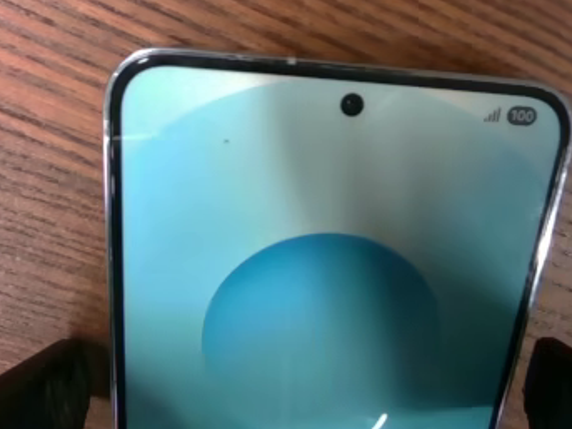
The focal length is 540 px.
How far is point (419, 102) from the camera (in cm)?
7.9
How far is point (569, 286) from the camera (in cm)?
10.4
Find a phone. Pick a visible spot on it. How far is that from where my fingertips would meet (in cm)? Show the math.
Where the fingertips would meet: pixel (307, 366), depth ≈ 9.5 cm
Phone: pixel (332, 191), depth ≈ 8.2 cm
Forward = object depth − fingertip depth = 8.2 − 9.5 = -1.3 cm
Right of the fingertips ≈ 0.4 cm
Down from the fingertips ≈ -3.1 cm
Distance = √(forward² + right² + down²) = √((-1.3)² + 0.4² + (-3.1)²) = 3.4 cm
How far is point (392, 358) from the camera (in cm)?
9.1
